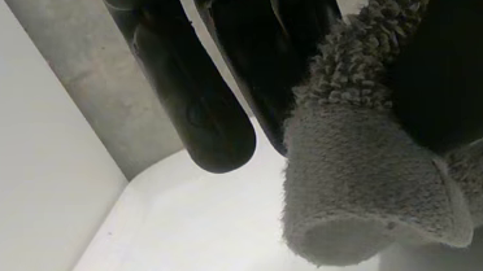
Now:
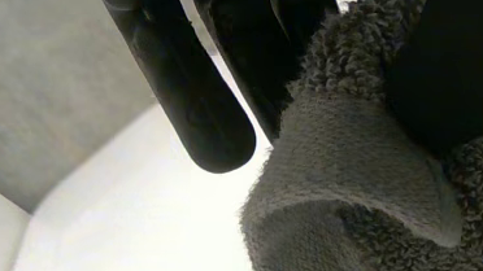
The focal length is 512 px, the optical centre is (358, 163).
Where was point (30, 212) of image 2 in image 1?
[128, 179]
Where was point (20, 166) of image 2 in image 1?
[133, 138]
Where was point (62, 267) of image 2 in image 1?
[149, 226]
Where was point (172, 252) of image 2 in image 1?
[249, 229]
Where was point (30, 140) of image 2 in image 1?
[148, 118]
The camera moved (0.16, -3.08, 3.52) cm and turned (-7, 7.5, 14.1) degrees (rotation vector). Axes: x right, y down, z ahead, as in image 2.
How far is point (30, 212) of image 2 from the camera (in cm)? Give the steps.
In image 1: (128, 179)
Lens distortion: small
Corrected for the turn = (128, 179) rotated by (7, -7.5, -14.1) degrees = (47, 184)
Shift in y = 184 - 212 = -28 px
Pixels from centre = 184 - 163 = 21 px
Depth = (focal length × move down - pixels from centre × move ahead) / shift = (512 × (-3.08) - 21 × 3.52) / (-28) = (-1576.96 - 73.92) / (-28) = -1650.88 / (-28) = 59.0 cm
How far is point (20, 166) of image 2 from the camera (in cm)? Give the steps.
In image 1: (133, 138)
Lens distortion: small
Corrected for the turn = (133, 138) rotated by (7, -7.5, -14.1) degrees = (39, 140)
Shift in y = 140 - 166 = -26 px
Pixels from centre = 140 - 163 = -23 px
Depth = (focal length × move down - pixels from centre × move ahead) / shift = (512 × (-3.08) - (-23) × 3.52) / (-26) = (-1576.96 - (-80.96)) / (-26) = -1496 / (-26) = 57.5 cm
